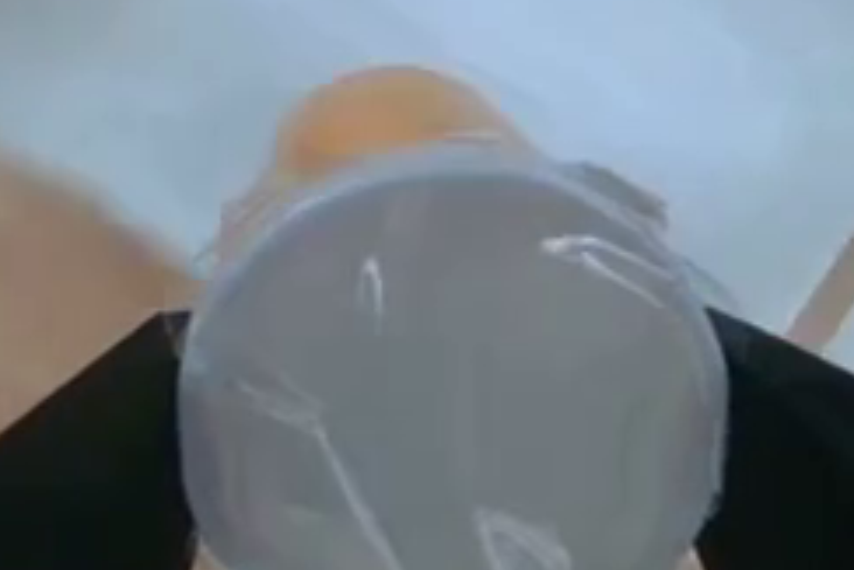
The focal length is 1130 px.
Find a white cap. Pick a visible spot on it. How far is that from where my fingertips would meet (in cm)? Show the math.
Where the fingertips would meet: at (431, 371), depth ≈ 10.9 cm
White cap: at (446, 403), depth ≈ 9.0 cm
Ahead = object depth − fingertip depth = 9.0 − 10.9 = -1.9 cm
Right of the fingertips ≈ -0.1 cm
Down from the fingertips ≈ 0.0 cm
Straight-line distance = √(ahead² + right² + down²) = √((-1.9)² + (-0.1)² + 0.0²) = 1.9 cm
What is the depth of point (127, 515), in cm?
8.2
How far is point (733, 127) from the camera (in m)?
0.30
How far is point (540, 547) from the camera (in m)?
0.09
